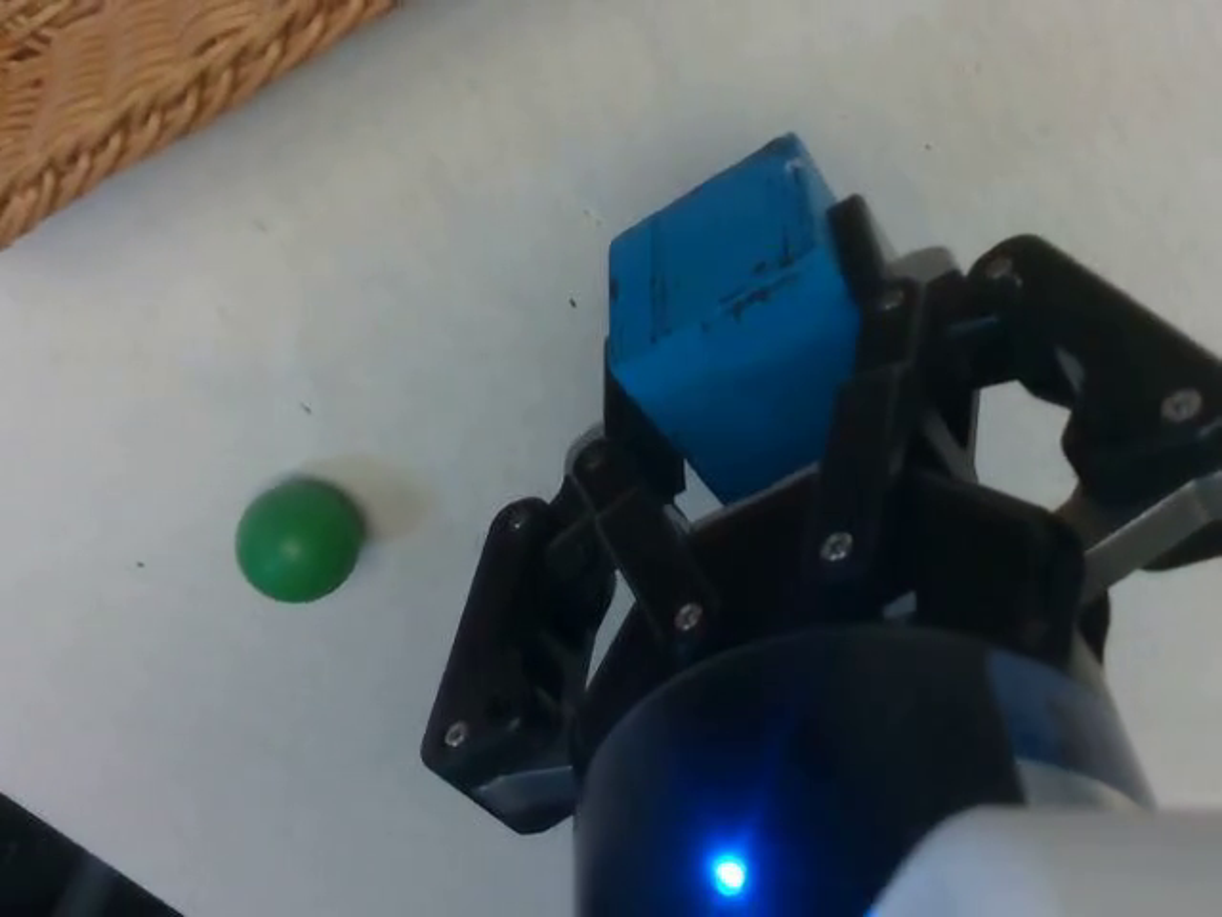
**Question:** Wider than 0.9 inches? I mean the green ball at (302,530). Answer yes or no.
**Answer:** yes

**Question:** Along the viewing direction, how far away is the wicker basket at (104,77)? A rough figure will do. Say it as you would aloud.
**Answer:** eleven inches

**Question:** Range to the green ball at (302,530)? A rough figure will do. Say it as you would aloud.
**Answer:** sixteen inches

